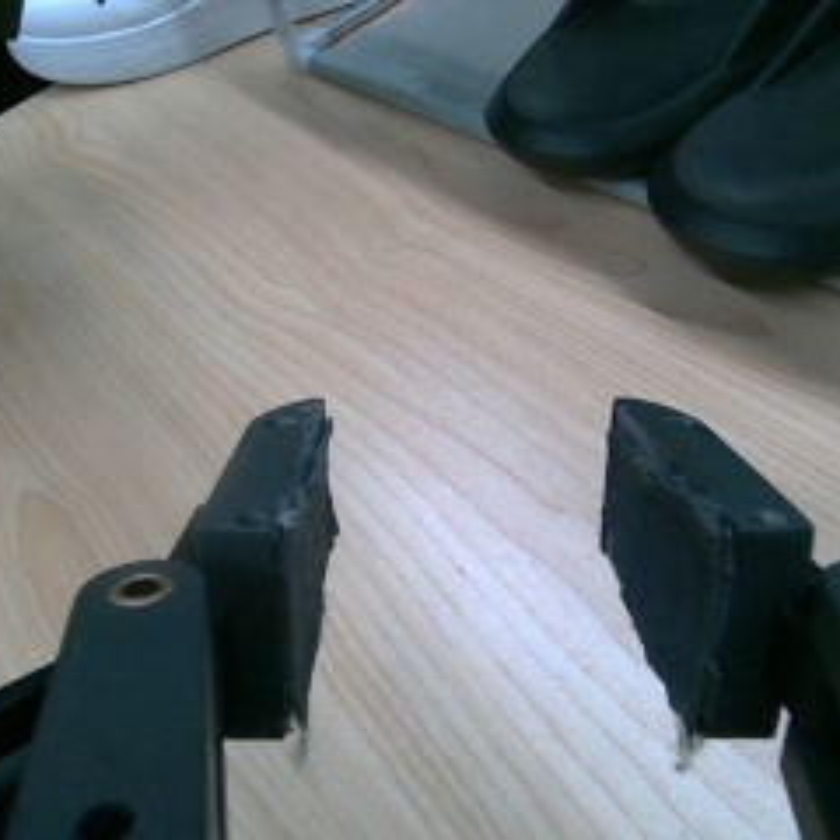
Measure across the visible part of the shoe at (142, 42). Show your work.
True span ≈ 14.2 cm
Edge pixels: (8, 42), (236, 42)
Apparent span = 236 − 8 = 228 px
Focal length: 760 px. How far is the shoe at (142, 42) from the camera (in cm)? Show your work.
Depth = focal length × true span / apparent span = 760 × 14.2 / 228 = 47.3 cm
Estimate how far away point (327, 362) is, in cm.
28.6
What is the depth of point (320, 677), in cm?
21.2
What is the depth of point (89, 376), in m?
0.314
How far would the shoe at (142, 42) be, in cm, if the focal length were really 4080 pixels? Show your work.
Depth = focal length × true span / apparent span = 4080 × 14.2 / 228 = 254.1 cm
